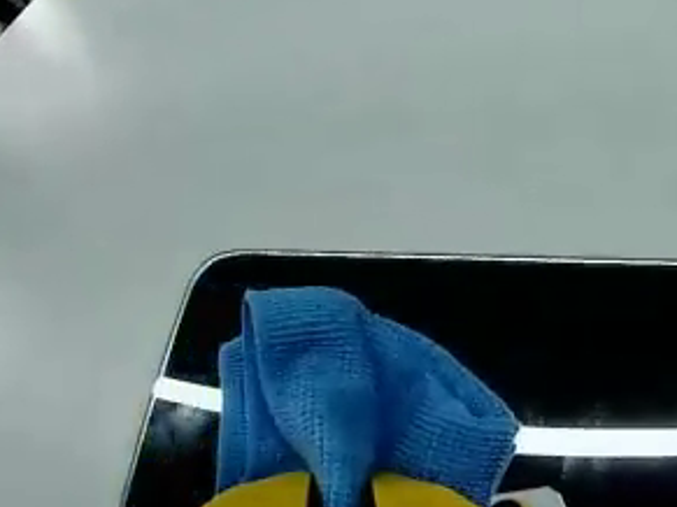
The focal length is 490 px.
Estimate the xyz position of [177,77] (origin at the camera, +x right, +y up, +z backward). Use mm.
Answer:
(-104, 115, -293)

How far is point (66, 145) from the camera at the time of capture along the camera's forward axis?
303 mm

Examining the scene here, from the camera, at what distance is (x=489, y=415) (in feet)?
0.359

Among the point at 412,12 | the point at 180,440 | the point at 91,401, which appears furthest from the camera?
the point at 412,12

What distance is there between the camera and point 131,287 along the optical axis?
0.207m

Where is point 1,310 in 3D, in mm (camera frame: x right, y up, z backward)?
(-196, -33, -235)

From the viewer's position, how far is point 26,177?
0.993 ft

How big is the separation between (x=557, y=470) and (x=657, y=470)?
30mm

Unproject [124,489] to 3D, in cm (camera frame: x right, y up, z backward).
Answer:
(-7.7, -8.7, -15.2)

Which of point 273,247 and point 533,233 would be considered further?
point 273,247

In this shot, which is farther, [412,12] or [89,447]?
[412,12]

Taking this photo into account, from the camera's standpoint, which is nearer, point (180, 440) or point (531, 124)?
point (180, 440)

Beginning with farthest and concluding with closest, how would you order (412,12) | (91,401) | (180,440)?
(412,12) → (91,401) → (180,440)

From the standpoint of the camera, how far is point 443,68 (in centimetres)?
21.7

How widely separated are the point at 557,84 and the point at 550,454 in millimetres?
153

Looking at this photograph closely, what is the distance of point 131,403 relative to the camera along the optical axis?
175mm

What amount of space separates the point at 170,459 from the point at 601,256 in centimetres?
16.0

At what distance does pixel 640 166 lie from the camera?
15.7cm

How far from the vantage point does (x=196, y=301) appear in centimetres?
18.4

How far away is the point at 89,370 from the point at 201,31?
0.250m

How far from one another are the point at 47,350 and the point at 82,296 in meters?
0.033

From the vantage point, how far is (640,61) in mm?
182

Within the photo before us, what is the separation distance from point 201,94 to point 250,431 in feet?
0.716
